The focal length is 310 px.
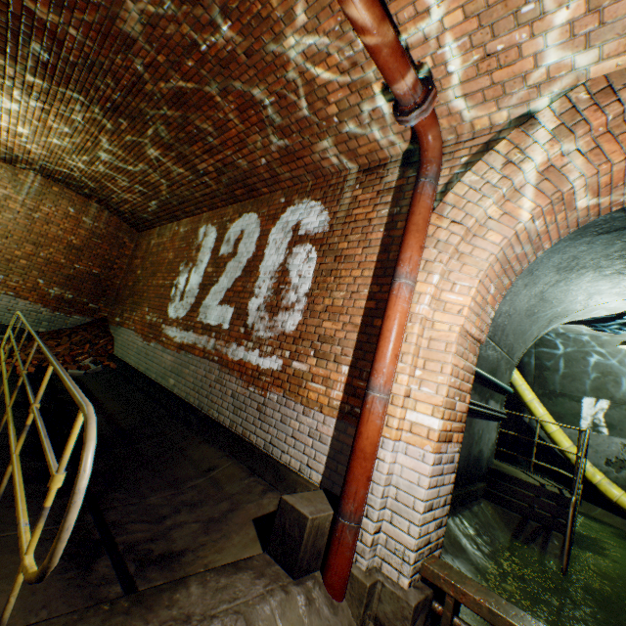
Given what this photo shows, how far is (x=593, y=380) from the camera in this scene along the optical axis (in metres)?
9.18

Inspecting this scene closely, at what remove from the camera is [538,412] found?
30.5 feet

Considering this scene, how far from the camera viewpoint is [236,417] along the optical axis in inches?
167

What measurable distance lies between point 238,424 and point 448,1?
15.4 ft

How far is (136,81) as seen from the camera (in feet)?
13.6

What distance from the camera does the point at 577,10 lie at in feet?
7.02

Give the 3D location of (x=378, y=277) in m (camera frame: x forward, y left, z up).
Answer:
(3.37, -0.70, 0.38)

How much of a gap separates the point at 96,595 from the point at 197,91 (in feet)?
16.7

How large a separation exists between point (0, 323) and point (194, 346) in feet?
21.7

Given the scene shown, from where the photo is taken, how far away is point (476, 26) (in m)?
2.42

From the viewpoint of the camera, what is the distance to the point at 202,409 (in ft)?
15.8

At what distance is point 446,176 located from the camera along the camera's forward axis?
125 inches

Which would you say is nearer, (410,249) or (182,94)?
(410,249)

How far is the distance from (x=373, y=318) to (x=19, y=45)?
5.54 metres

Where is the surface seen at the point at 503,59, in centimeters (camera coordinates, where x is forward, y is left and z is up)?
(253, -154, 205)

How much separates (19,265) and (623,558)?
15461 millimetres

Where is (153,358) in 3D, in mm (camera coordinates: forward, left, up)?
(6605, 3375, -960)

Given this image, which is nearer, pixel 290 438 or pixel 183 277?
pixel 290 438

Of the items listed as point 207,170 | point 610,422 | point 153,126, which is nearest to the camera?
point 153,126

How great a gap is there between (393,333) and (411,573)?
73.5 inches

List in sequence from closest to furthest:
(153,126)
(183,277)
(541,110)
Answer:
(541,110), (153,126), (183,277)

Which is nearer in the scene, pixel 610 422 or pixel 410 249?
pixel 410 249

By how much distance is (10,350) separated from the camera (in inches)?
199
